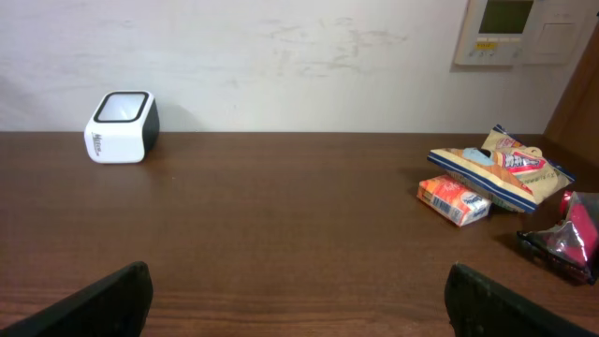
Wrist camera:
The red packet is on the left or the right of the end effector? Right
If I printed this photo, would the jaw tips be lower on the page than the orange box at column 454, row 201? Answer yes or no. Yes
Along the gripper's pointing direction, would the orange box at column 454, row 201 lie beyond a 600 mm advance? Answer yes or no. No
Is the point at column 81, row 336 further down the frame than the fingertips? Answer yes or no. Yes
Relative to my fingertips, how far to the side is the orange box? 197 mm right
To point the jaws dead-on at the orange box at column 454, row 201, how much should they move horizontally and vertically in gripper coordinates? 197 mm right, then 126 mm down
